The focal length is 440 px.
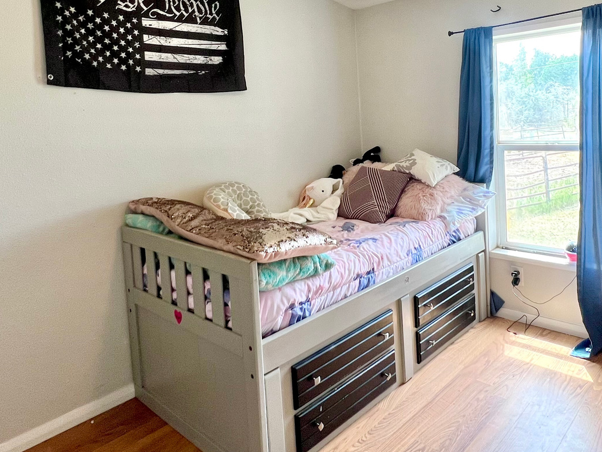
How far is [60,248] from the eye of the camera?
88.2 inches

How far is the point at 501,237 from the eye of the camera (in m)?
3.05

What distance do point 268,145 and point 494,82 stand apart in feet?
5.27

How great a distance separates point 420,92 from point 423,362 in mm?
1859

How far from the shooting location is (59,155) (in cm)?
216

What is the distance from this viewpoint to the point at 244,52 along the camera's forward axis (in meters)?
2.70

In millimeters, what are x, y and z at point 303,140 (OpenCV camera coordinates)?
(32, -654, 3154)

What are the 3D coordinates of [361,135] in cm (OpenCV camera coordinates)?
(53, -79, 360)

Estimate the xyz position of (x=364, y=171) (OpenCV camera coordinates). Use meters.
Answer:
(0.46, -0.40, 3.01)

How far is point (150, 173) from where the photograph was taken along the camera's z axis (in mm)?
2453

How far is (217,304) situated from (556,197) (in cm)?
220

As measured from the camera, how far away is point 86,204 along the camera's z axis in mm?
2280

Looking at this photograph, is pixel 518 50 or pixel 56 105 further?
pixel 518 50

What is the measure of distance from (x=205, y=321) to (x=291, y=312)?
0.38 metres

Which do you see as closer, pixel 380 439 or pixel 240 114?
pixel 380 439

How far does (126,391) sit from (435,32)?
2.92 meters

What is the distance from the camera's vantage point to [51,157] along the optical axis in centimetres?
214

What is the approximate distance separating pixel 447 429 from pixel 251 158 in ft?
5.99

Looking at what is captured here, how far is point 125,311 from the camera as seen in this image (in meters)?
2.49

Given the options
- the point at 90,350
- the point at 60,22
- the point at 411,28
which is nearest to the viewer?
the point at 60,22

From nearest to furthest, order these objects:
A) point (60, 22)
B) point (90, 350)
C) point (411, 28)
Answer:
point (60, 22) → point (90, 350) → point (411, 28)

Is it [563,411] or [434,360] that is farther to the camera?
[434,360]

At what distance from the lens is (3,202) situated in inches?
80.9
